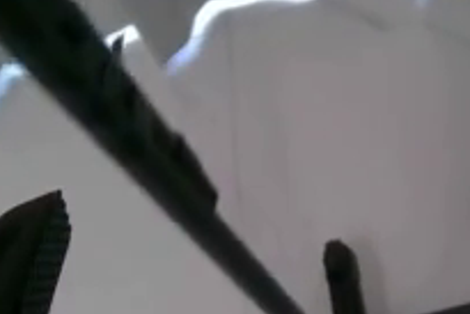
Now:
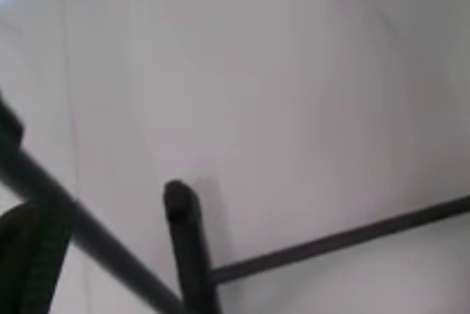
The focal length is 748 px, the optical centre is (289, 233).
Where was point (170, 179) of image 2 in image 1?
[331, 239]
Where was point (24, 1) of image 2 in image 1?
[197, 70]
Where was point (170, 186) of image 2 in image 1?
[330, 246]
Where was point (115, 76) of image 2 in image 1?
[278, 140]
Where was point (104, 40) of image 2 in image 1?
[268, 106]
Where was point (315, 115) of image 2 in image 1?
out of view
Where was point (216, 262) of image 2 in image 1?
out of view
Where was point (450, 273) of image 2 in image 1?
out of view
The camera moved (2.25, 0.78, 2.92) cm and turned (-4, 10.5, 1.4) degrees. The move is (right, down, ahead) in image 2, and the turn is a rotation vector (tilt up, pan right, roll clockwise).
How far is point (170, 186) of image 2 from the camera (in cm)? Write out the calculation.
In image 1: (330, 246)
Lens distortion: small
With the camera's turn undone = (330, 246) rotated by (4, -10.5, -1.4) degrees = (192, 194)
Disparity in x = 192 − 170 = 22 px
Pixels from centre = 192 − 289 = -97 px
Depth = (focal length × move right − pixels from centre × move ahead) ÷ disparity = (748 × 2.25 − (-97) × 2.92) ÷ 22 = (1683 − (-283.24)) ÷ 22 = 1966.24 ÷ 22 = 89.4 cm
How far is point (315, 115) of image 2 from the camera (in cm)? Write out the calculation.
In image 1: out of view, so can't triangulate
Depth by eye ≈ 94.3 cm
